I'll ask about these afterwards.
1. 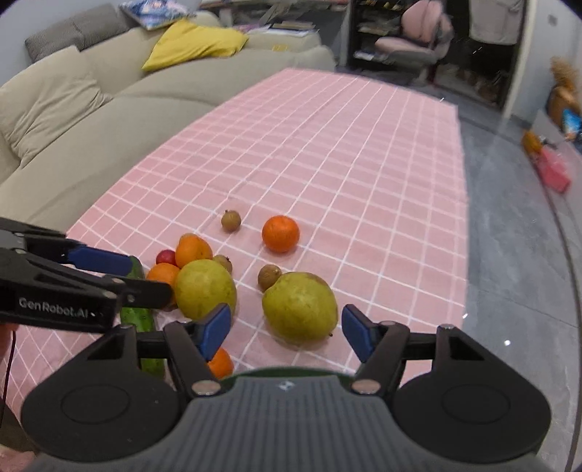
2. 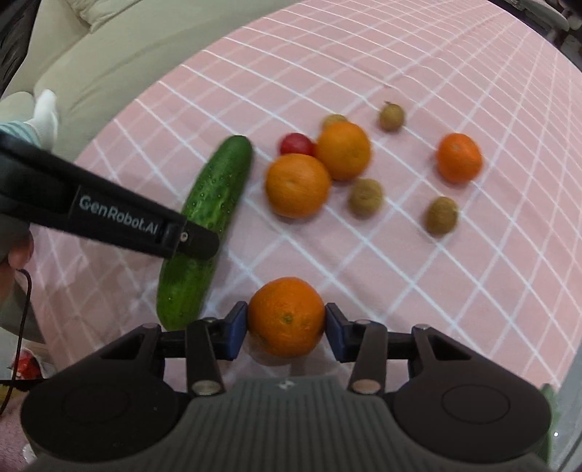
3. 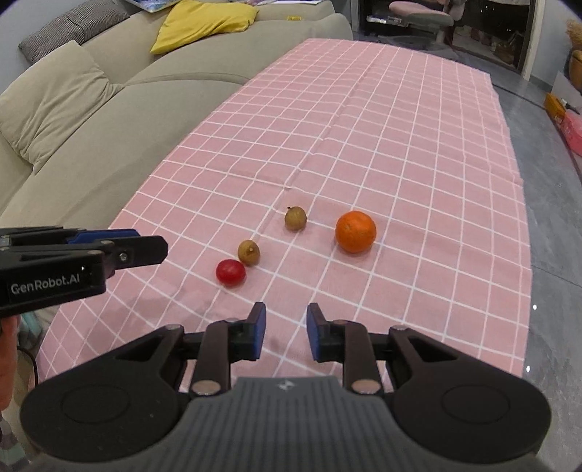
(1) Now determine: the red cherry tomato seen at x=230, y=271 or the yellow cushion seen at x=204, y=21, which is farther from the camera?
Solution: The yellow cushion
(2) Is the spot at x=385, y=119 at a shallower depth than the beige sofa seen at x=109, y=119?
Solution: Yep
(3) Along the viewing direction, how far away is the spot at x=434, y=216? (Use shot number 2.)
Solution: Roughly 17.8 cm
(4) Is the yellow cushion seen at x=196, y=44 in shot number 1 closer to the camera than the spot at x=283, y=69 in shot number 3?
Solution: Nope
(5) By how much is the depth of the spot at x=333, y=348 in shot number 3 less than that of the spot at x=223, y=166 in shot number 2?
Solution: 9.0 cm
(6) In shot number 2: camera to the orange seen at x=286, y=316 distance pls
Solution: Roughly 12.1 cm
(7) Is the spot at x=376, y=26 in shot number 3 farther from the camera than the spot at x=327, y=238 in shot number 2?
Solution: Yep
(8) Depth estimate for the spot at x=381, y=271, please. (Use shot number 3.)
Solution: Roughly 27.6 cm
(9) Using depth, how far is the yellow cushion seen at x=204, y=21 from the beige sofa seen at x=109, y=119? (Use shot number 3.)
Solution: Roughly 68.0 cm
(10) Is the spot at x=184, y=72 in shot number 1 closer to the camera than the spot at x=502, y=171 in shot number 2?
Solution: Nope
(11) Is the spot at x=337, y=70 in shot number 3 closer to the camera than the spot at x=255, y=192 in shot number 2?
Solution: Nope
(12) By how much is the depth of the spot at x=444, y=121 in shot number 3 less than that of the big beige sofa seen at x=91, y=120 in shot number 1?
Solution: 23.8 cm
